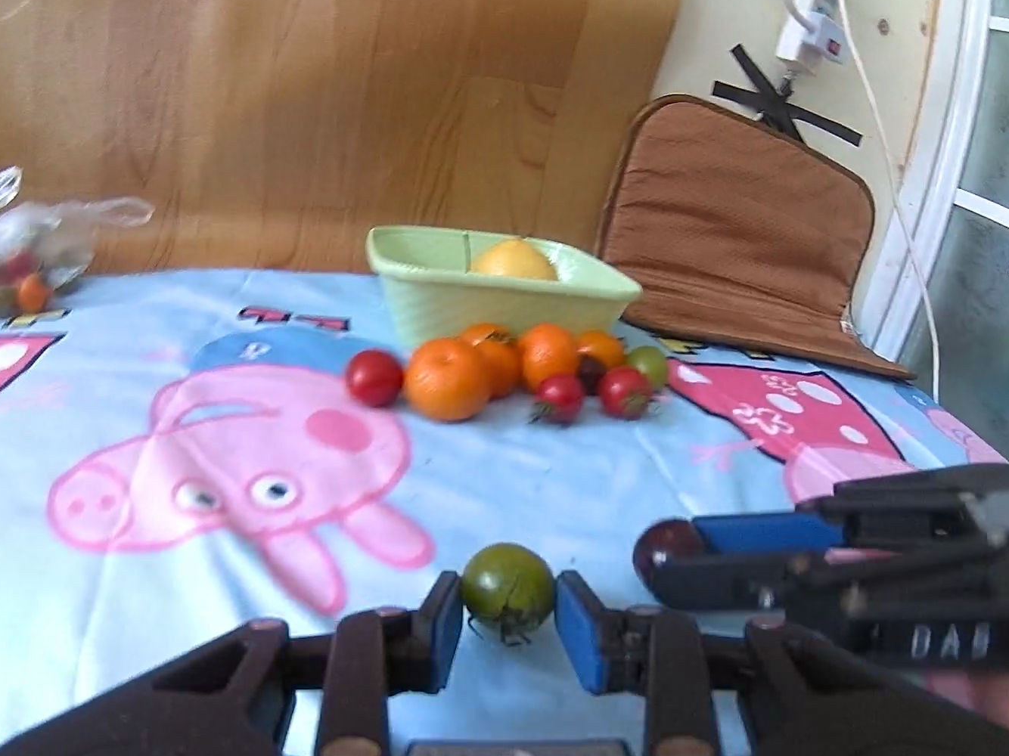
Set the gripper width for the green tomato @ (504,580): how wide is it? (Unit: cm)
2.6 cm
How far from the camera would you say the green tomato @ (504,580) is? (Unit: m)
0.148 m
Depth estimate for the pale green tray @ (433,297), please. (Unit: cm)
30.8 cm
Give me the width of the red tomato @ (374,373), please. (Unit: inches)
1.1 in
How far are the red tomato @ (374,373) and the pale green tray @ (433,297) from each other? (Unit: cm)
7.4 cm
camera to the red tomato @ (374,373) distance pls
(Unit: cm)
25.8 cm
